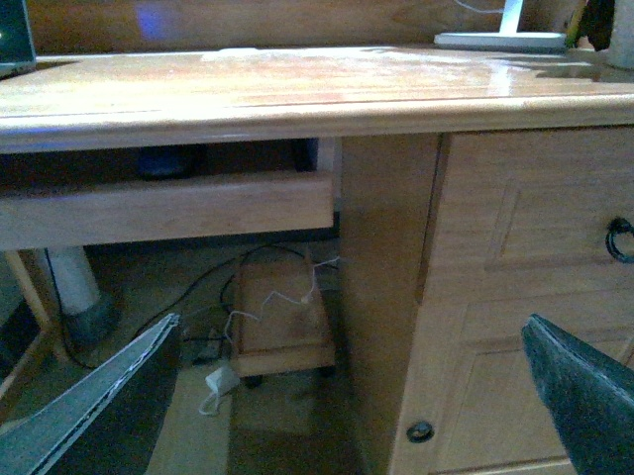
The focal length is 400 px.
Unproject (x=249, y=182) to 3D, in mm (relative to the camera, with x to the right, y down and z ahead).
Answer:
(-56, -49, 324)

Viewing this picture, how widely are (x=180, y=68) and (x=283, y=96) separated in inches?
9.65

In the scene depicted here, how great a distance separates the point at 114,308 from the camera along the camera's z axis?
108.1 cm

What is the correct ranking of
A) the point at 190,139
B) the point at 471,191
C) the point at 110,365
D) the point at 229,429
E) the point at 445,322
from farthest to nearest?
the point at 229,429 > the point at 445,322 > the point at 471,191 > the point at 190,139 > the point at 110,365

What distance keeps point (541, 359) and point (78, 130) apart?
0.322 m

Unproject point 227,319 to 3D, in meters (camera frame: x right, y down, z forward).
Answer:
(-0.255, 0.218, 1.117)

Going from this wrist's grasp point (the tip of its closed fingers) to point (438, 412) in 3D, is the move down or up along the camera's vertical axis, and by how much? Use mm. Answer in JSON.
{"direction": "down", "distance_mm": 220}

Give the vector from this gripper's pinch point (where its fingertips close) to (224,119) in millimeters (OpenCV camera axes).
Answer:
(-78, -115, 196)

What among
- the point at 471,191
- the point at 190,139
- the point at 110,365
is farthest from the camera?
the point at 471,191

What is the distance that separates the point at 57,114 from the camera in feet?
0.969

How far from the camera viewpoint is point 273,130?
0.994ft

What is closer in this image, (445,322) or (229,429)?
(445,322)

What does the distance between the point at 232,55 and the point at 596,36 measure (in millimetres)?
507

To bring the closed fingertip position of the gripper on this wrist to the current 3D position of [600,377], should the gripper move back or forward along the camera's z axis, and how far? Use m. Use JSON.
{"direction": "back", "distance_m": 0.024}

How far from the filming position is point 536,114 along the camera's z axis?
1.062 ft

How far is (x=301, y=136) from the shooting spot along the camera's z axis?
30.9 cm

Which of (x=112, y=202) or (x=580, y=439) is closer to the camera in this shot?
(x=580, y=439)

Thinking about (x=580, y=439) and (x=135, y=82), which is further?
(x=135, y=82)

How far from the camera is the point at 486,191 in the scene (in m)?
0.370

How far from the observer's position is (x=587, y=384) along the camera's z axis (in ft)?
0.261

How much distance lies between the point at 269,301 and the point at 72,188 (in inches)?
29.60

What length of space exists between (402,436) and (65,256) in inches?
33.30

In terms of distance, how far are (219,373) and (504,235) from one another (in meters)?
0.777

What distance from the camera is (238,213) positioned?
0.329 meters

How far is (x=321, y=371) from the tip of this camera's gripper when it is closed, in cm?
91.9

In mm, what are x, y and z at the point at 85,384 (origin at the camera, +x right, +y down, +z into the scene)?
(-43, 26, 73)

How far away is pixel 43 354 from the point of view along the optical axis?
0.958m
